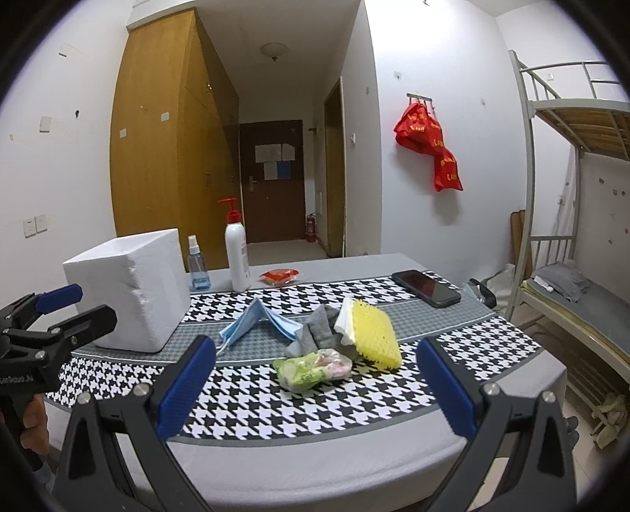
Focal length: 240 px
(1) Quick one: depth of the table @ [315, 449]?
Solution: The table @ [315, 449] appears at a camera distance of 178 millimetres.
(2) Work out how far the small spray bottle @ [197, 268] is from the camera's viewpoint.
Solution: The scene depth at the small spray bottle @ [197, 268] is 509 millimetres.
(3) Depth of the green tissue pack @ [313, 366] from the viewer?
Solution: The green tissue pack @ [313, 366] is at a depth of 254 millimetres.
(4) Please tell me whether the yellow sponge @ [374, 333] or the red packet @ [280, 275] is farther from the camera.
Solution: Of the yellow sponge @ [374, 333] and the red packet @ [280, 275], the one with the larger depth is the red packet.
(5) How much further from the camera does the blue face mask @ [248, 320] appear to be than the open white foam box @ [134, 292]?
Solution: The front-to-back separation from the open white foam box @ [134, 292] back to the blue face mask @ [248, 320] is 91 millimetres.
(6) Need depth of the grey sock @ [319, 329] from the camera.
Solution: Seen from the camera, the grey sock @ [319, 329] lies at a depth of 301 millimetres.
